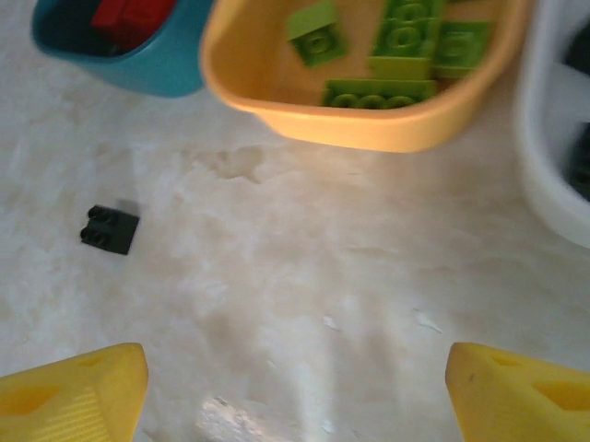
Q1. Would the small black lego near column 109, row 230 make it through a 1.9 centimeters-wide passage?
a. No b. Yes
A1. a

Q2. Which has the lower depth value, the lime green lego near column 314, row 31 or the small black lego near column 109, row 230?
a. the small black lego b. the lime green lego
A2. b

